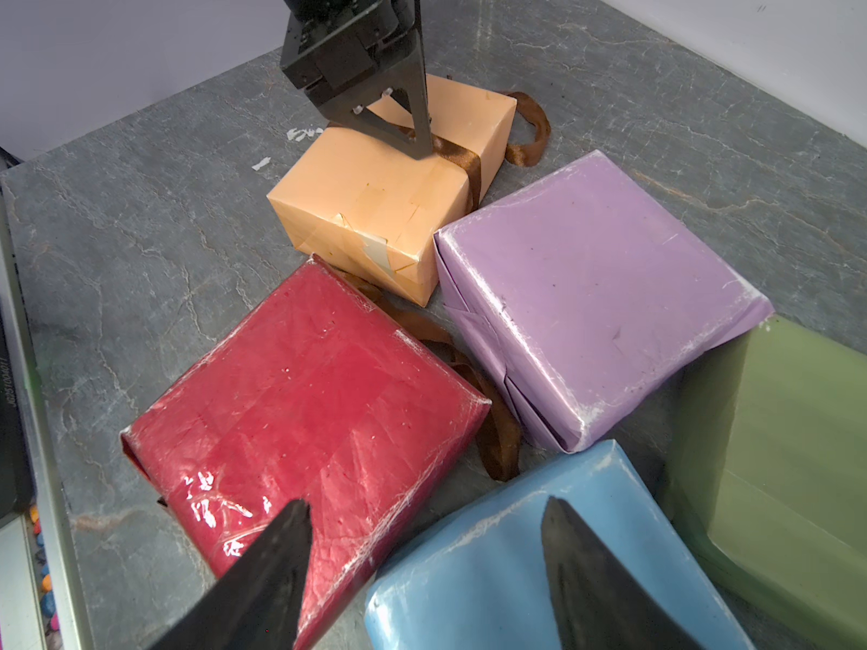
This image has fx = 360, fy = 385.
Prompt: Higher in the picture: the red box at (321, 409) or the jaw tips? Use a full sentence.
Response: In the picture, the red box at (321, 409) appears higher than the jaw tips.

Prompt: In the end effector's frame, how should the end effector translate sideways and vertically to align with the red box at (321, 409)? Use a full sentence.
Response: Aligning the claw with the red box at (321, 409) in the tool frame takes 5.3 cm left and 3.4 cm down.

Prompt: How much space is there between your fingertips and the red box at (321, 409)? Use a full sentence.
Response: The red box at (321, 409) sits 10.3 cm from the gripper's fingertips.

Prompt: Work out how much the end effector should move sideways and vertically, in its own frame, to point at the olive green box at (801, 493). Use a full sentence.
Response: To line the gripper up with the olive green box at (801, 493) in its own frame, it should move 17.6 cm right and 5.8 cm down.

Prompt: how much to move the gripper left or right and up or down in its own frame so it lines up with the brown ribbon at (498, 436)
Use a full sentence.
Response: Aligning the claw with the brown ribbon at (498, 436) in the gripper's frame takes 4.8 cm right and 8.4 cm down.

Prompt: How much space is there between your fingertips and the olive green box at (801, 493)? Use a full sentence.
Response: The olive green box at (801, 493) sits 19.4 cm from the gripper's fingertips.

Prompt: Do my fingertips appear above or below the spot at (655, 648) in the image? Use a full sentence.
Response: The fingertips appear above the spot at (655, 648) in the image.

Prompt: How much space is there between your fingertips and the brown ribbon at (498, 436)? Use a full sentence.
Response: The brown ribbon at (498, 436) sits 15.2 cm from the gripper's fingertips.

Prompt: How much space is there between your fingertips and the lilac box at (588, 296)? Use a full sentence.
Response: The lilac box at (588, 296) sits 15.0 cm from the gripper's fingertips.

